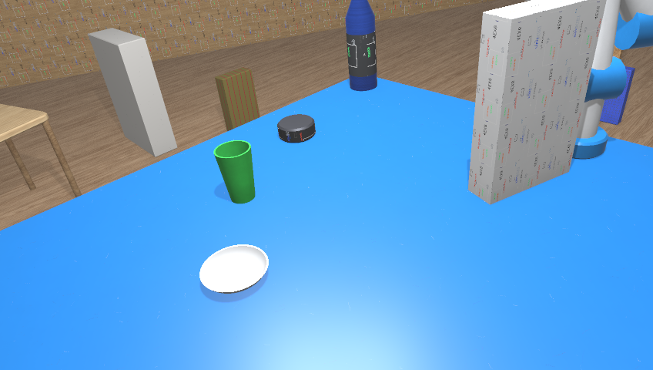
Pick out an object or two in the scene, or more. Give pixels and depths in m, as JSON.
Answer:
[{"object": "bowl", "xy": [234, 268], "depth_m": 0.708}, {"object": "cup", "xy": [236, 169], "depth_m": 0.814}, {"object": "can", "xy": [296, 128], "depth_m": 1.027}, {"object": "box", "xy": [530, 92], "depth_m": 0.706}]

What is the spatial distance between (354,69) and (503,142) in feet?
1.964

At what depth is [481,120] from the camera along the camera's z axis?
74.0 centimetres

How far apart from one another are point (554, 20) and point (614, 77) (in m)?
0.233

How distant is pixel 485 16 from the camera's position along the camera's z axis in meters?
0.664

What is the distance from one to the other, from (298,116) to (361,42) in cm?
27.9

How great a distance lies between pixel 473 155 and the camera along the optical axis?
2.580 ft

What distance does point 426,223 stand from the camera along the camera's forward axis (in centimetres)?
76.3

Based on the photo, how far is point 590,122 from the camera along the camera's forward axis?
857 mm

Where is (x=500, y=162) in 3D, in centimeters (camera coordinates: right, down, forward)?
(27.8, -3.6, 74.8)

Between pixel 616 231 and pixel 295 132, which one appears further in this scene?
pixel 295 132

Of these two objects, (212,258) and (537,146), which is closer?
(212,258)

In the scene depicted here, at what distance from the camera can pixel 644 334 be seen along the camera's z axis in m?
0.550

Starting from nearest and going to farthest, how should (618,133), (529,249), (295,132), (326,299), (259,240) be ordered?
1. (326,299)
2. (529,249)
3. (259,240)
4. (295,132)
5. (618,133)

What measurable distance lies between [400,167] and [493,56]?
30.1cm

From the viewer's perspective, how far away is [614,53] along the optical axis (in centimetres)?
245.4

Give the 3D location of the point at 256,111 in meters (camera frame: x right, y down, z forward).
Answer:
(-0.410, -0.428, 2.719)

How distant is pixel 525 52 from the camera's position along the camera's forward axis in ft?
2.175
